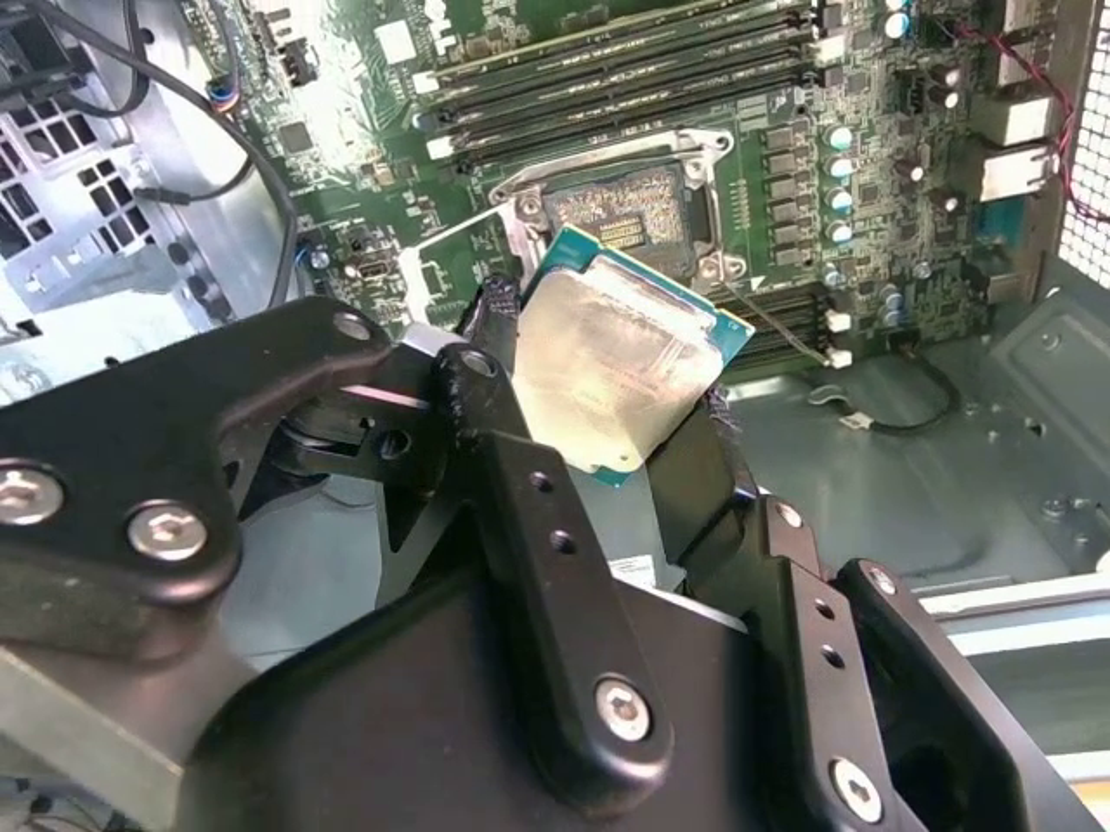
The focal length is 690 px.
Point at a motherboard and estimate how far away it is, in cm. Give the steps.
Position in the image: (826, 165)
Edges: (292, 187), (1038, 187)
Apparent size = 1038 - 292 = 746 px
Real size ≈ 29.7 cm
Depth = focal length * real size / apparent size = 690 * 29.7 / 746 = 27.5 cm
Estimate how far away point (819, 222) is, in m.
0.296
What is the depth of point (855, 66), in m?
0.261
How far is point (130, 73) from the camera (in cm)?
27.6
